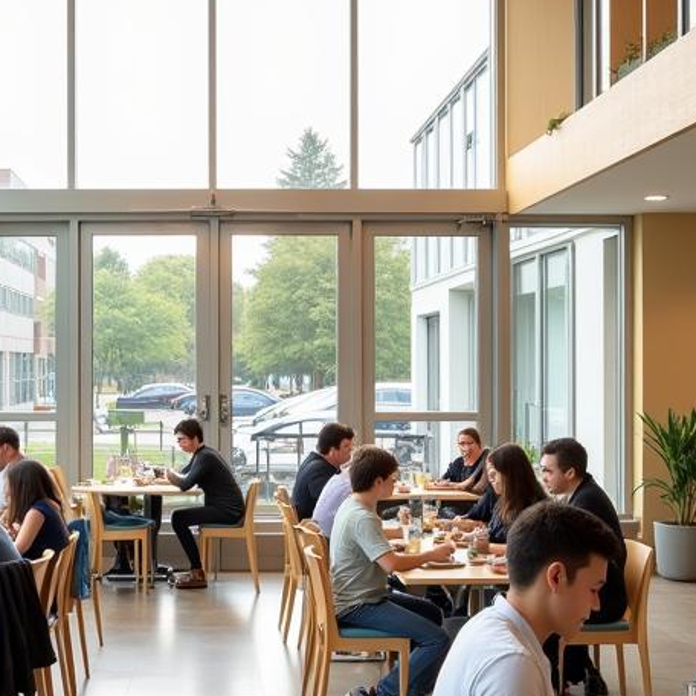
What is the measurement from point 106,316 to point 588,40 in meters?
4.54

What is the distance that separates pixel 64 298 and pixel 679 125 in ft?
18.9

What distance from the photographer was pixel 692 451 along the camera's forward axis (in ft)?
32.5

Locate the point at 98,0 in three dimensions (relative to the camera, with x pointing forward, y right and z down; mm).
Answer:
(10820, -2221, -3087)

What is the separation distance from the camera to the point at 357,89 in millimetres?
11002

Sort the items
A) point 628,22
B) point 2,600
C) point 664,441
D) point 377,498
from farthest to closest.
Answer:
point 664,441 > point 628,22 > point 377,498 > point 2,600

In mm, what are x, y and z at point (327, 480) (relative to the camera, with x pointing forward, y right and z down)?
(7525, -133, 807)

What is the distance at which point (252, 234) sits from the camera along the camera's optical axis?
10796 mm

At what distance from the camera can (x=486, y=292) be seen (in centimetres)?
1100

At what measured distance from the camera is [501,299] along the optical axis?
10959 millimetres

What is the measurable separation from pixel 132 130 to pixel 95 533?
3.89 metres

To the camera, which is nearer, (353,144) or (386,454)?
(386,454)

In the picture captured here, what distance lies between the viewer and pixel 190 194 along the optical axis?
35.1ft

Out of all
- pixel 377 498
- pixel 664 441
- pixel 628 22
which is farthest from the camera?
pixel 664 441

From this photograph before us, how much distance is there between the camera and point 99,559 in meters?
9.12

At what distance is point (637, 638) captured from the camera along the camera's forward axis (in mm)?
5690

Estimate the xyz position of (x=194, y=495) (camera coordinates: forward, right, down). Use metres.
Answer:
(10.32, -1.30, 1.25)

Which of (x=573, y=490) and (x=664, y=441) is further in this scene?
(x=664, y=441)

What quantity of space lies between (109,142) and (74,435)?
2.61 metres

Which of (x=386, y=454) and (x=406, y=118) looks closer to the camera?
(x=386, y=454)

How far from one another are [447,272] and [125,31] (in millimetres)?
3562

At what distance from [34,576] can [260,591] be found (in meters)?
4.62

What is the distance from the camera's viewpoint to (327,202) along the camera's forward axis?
10.8m
